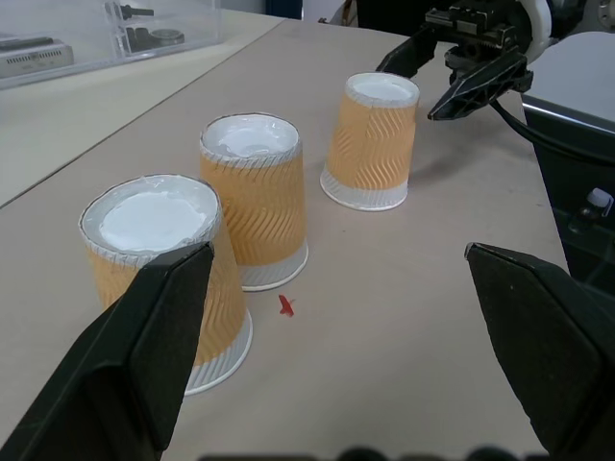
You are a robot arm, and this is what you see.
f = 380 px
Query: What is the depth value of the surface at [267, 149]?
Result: 20.2cm or so.
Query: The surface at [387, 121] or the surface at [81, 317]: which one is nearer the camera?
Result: The surface at [81, 317] is nearer.
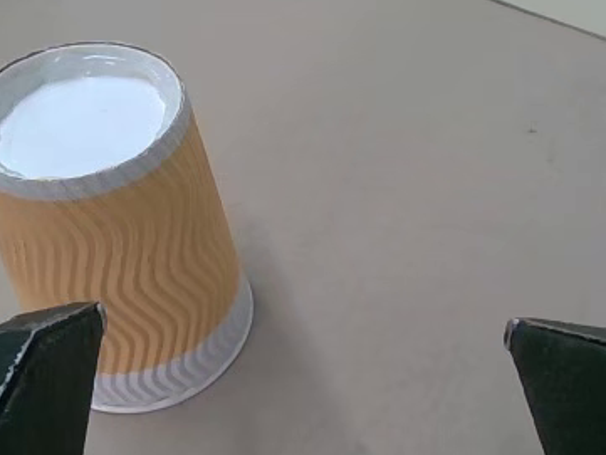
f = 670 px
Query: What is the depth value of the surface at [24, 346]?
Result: 7.1cm or so.
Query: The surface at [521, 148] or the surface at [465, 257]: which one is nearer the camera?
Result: The surface at [465, 257] is nearer.
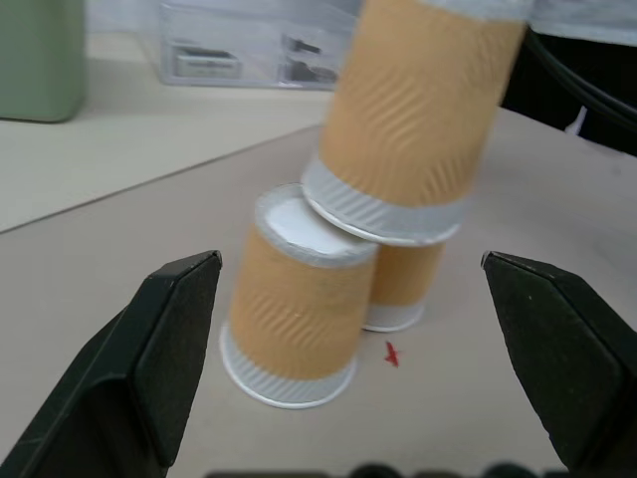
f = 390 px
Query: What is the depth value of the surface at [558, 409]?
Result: 7.2cm or so.
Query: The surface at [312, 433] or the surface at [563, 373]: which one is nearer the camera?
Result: The surface at [563, 373] is nearer.
